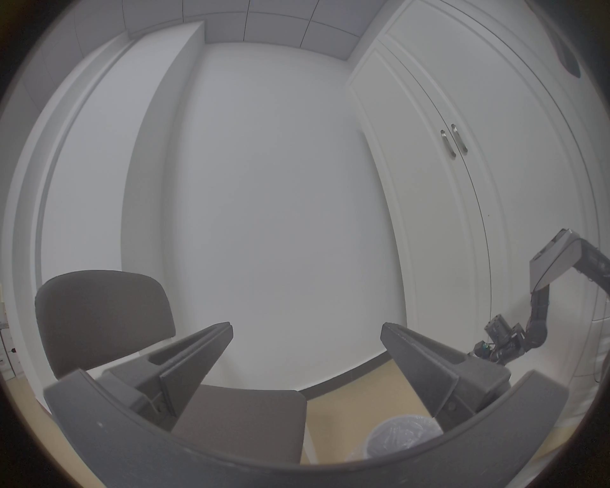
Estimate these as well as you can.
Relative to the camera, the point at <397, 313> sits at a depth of 927 millimeters.
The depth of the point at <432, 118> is 411 millimeters.
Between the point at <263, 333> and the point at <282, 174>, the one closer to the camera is the point at <263, 333>.
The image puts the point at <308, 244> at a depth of 801 millimeters.
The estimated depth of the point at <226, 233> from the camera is 687 millimeters.
